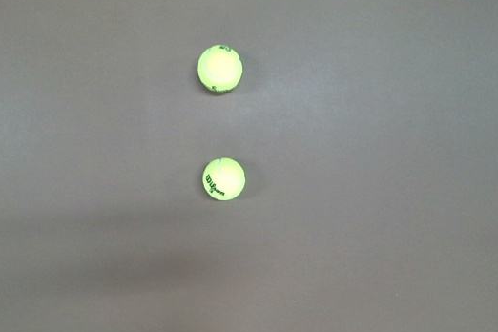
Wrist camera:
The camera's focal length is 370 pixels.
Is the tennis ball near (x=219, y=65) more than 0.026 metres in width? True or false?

True.

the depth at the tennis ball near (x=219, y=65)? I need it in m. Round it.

About 0.54 metres.

